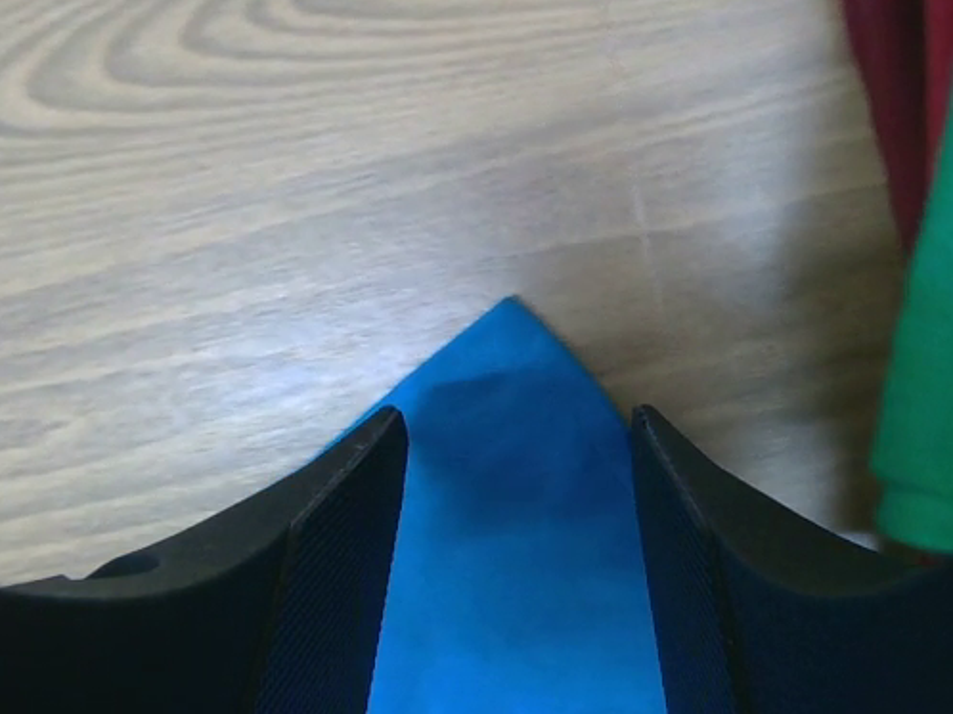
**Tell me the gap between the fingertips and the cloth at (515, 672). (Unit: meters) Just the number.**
0.057

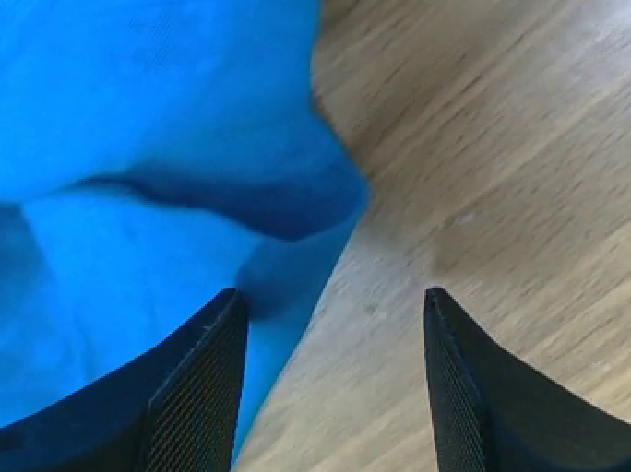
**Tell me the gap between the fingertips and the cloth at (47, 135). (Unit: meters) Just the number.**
0.068

